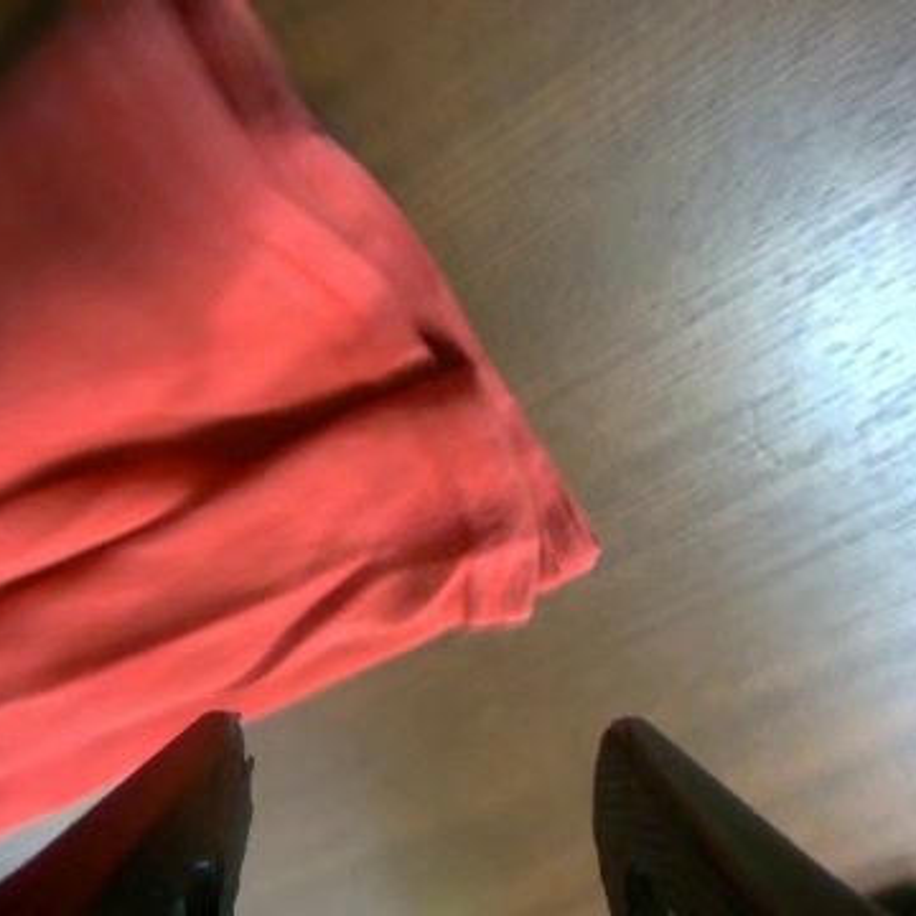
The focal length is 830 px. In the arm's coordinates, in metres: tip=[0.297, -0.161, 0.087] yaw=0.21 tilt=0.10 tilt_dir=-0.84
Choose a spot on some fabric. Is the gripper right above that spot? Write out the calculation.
Fabric: pixel (80, 459)
Going straight down, the gripper lands at: (400, 408)
Offset right in the image ≈ -0.068 m
Offset up in the image ≈ -0.010 m
Image right, in the arm's axes = (cos(yaw), sin(yaw)) = (cos(0.21), sin(0.21)) = (0.978, 0.208)
Image up, in the arm's axes = (-sin(yaw), cos(yaw)) = (-0.208, 0.978)
Move = offset right × image right + offset up × image up = -0.068 × (0.978, 0.208) + (-0.010) × (-0.208, 0.978) = (-0.064, -0.024) m
Target = tip + move = (0.297, -0.161) + (-0.064, -0.024) = (0.233, -0.185) m
Distance to move = √((-0.064)² + (-0.024)²) = 0.068 m
Lined up (within 0.02 m)? 0.068 ≥ 0.02, so no
